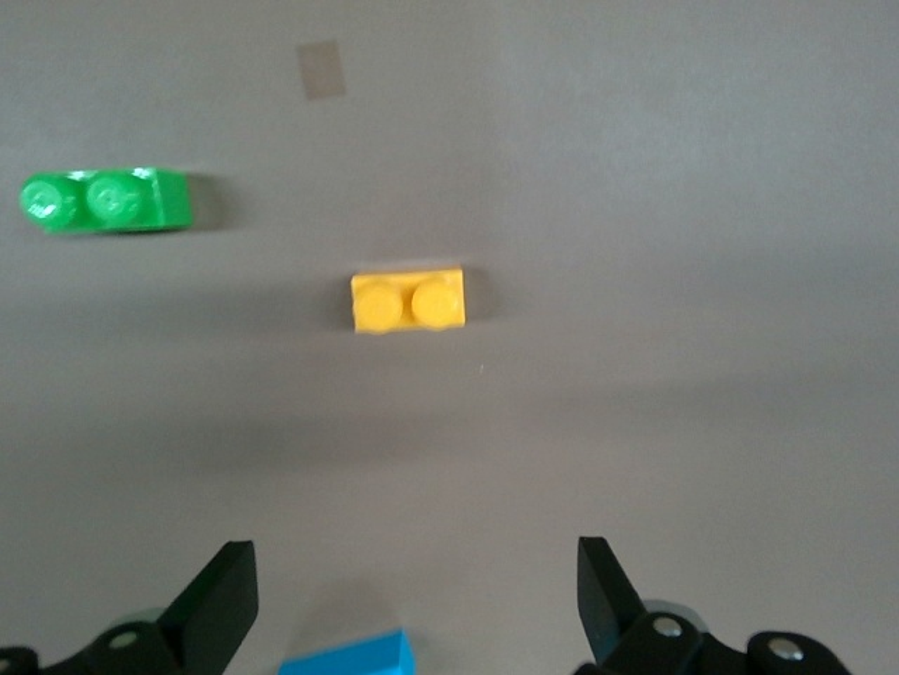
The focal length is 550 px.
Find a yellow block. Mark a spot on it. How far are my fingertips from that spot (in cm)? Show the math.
Where the fingertips would meet: pixel (419, 549), depth ≈ 16.4 cm
Yellow block: pixel (403, 301), depth ≈ 30.5 cm
Forward = object depth − fingertip depth = 30.5 − 16.4 = 14.1 cm
Right of the fingertips ≈ -1.8 cm
Down from the fingertips ≈ -8.6 cm
Total distance = √(forward² + right² + down²) = √(14.1² + (-1.8)² + (-8.6)²) = 16.6 cm
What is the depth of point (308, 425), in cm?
36.0
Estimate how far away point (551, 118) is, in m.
0.322
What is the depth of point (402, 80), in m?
0.314
